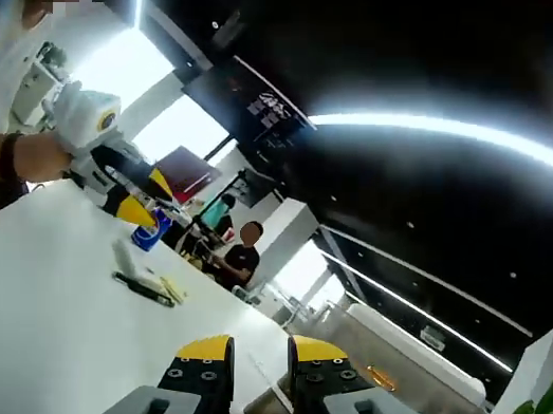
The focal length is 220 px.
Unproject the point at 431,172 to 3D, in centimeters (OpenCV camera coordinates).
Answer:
(171.7, -43.4, 201.9)

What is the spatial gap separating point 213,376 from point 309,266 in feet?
17.990

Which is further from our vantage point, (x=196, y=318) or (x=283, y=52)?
(x=283, y=52)

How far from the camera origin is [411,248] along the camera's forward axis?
302.8 centimetres

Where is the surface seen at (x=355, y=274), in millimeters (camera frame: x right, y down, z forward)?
(1956, 1585, 5025)

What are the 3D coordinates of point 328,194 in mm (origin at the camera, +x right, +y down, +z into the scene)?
(928, -229, 3939)

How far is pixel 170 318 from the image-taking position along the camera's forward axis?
325 millimetres

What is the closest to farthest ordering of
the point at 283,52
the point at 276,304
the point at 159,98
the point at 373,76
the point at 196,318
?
the point at 196,318 → the point at 373,76 → the point at 283,52 → the point at 276,304 → the point at 159,98

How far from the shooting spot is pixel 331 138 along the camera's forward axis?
115.62 inches

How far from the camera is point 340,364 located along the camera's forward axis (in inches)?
2.67

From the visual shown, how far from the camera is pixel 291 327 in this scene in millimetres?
2770

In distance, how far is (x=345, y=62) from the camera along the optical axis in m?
1.889

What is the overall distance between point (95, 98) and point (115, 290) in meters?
0.267

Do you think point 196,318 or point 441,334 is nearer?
point 196,318

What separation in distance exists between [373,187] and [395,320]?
4.014m

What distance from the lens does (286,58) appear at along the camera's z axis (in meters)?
2.352

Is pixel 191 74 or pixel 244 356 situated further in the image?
pixel 191 74

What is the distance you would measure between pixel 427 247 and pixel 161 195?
3468 mm

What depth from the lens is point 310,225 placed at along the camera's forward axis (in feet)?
15.983

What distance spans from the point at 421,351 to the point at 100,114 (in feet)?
1.397

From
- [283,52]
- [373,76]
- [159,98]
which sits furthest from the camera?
[159,98]

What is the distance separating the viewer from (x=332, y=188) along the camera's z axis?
3.733 metres

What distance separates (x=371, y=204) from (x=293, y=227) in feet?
6.104
